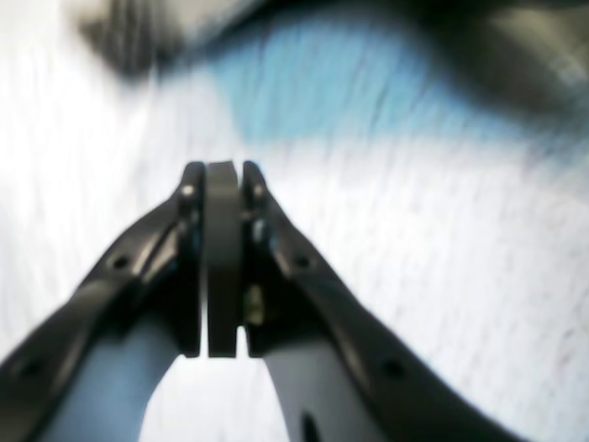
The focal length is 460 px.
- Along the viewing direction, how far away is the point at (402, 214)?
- ~477 mm
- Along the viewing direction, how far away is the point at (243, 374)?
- ~386 mm
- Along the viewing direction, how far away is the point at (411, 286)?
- ~447 mm
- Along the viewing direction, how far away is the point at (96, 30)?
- ~469 mm
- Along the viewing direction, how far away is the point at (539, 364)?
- ~453 mm
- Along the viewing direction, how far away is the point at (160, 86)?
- ~464 mm
